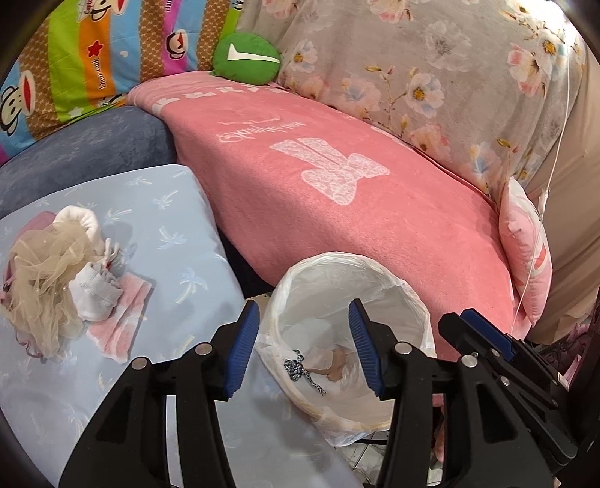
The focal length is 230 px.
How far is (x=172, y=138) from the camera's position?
59.0 cm

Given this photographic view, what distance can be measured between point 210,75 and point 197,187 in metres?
0.909

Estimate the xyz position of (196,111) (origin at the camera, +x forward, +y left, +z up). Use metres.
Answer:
(0.507, 0.301, 0.370)

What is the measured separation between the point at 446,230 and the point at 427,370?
47.5 centimetres

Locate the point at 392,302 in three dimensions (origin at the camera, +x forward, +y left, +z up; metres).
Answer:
(0.350, -0.142, -0.094)

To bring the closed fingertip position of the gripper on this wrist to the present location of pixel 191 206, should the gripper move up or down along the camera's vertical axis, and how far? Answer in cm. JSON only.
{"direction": "up", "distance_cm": 9.8}

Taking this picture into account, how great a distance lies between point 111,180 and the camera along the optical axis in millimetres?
318

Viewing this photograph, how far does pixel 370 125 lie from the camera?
839mm

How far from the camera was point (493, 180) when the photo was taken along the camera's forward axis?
0.647 meters

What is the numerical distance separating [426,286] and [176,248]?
373 millimetres

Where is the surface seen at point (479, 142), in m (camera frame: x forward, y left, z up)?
(0.605, -0.639, 0.376)

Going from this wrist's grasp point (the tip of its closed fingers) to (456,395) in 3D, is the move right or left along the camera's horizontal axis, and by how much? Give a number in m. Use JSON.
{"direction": "right", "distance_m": 0.054}

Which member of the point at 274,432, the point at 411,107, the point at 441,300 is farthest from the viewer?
the point at 411,107

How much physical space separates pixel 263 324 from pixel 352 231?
19.9 cm

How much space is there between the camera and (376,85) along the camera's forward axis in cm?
72.4

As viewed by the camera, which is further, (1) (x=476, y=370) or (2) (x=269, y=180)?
(2) (x=269, y=180)

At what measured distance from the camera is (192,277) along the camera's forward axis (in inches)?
10.32

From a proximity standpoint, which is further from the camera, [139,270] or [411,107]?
[411,107]

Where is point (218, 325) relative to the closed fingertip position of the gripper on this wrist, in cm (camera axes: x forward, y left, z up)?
(10.2, 9.7, -5.5)

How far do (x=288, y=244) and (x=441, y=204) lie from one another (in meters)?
0.415

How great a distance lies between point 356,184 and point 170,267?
0.370 m

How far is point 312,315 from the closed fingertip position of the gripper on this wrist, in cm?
31.2

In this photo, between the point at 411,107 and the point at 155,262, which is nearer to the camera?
the point at 155,262

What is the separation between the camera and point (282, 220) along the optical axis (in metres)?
0.410

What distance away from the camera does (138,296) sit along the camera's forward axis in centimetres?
20.7

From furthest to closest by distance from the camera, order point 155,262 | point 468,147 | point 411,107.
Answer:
point 411,107
point 468,147
point 155,262

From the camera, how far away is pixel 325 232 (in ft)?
1.216
